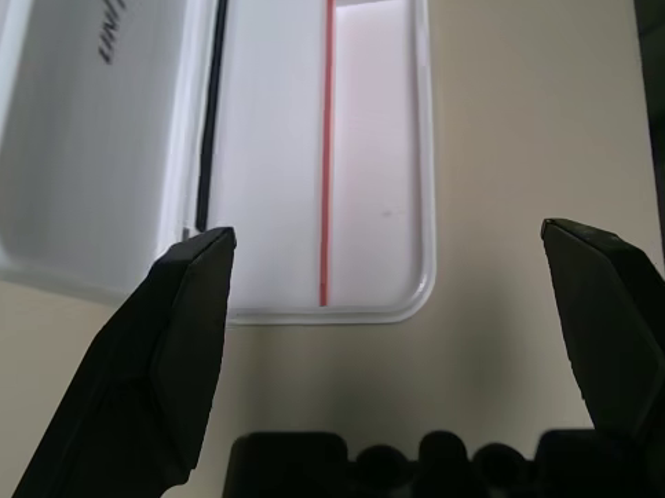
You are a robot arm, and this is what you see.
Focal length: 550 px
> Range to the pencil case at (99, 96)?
16.0 centimeters, roughly.
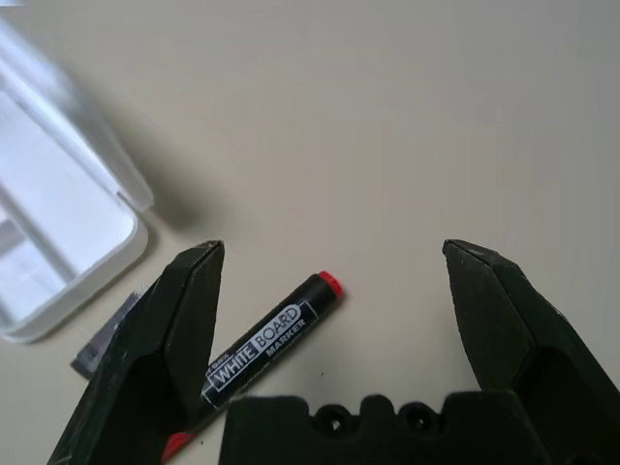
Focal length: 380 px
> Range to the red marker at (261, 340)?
17.1 centimeters, roughly.
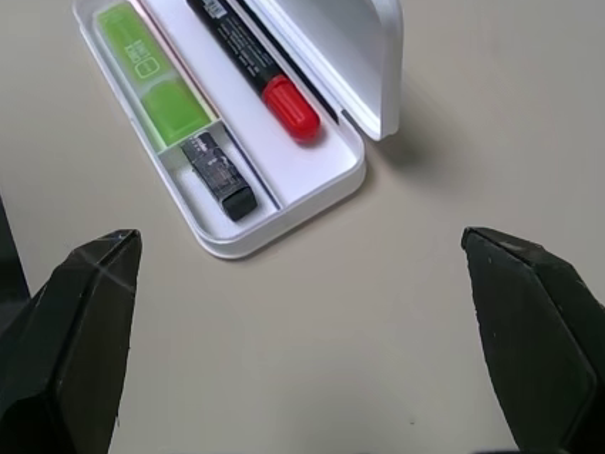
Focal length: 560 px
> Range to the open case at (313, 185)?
26.0 centimeters, roughly.
